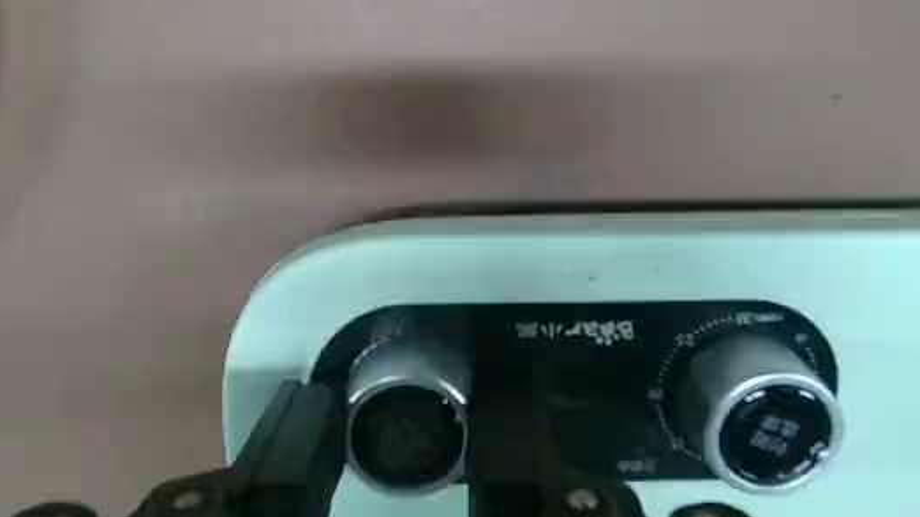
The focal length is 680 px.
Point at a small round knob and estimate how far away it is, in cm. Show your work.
Location: (762, 420)
Opposite edges: (707, 461), (804, 364)
Size in pixels = sqrt((804 - 707)^2 + (461 - 364)^2) = 137 px
True size ≈ 3.1 cm
Depth = focal length * true size / size in pixels = 680 * 3.1 / 137 = 15.4 cm
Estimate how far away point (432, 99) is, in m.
0.21
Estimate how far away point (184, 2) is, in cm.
20.5
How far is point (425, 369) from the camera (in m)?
0.16
